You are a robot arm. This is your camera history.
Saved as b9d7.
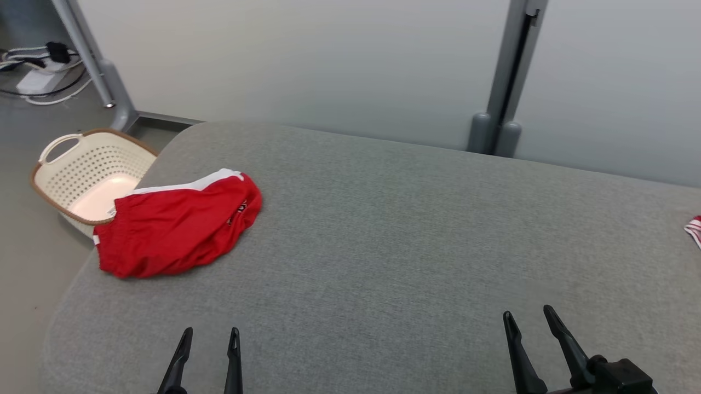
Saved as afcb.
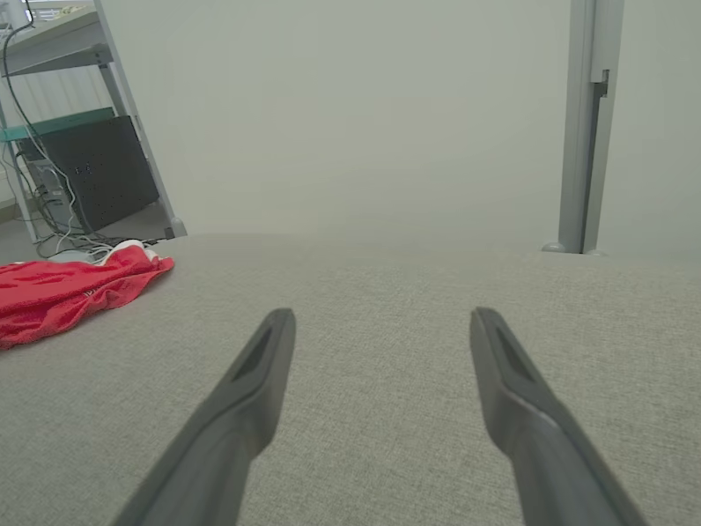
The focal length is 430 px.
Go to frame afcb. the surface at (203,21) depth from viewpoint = 0.88m
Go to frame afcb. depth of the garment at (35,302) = 0.41m
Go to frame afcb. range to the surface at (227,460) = 0.07m
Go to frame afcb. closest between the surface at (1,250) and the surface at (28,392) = the surface at (28,392)
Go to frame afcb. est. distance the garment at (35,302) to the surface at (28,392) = 0.11m
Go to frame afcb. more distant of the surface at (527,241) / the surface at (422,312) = the surface at (527,241)
